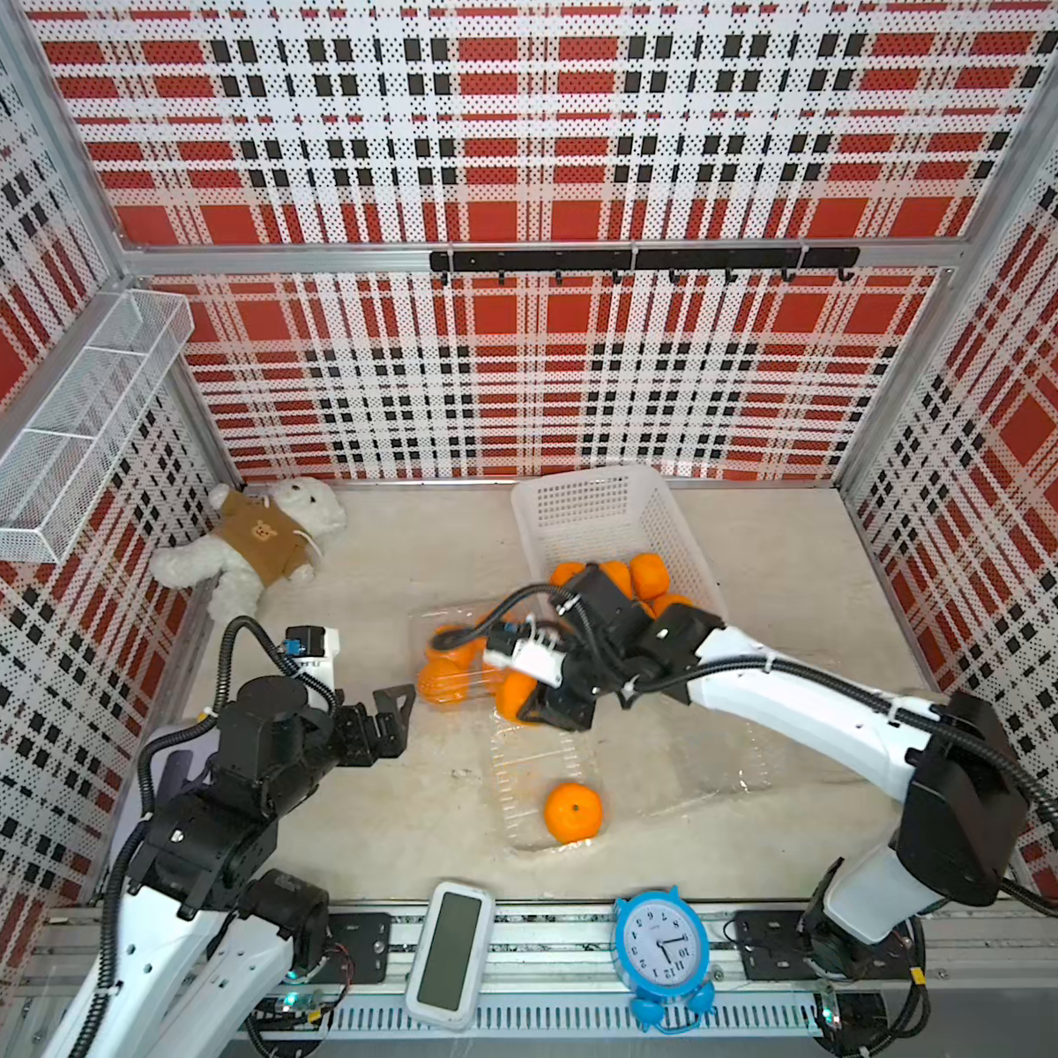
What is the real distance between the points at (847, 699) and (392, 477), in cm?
97.4
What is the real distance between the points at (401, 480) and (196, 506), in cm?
37.5
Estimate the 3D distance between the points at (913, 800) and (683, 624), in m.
0.216
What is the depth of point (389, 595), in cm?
107.9
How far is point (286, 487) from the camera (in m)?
1.086
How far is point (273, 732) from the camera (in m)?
0.516
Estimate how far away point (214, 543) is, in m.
1.034
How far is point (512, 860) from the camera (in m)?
0.811
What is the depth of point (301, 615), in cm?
106.8
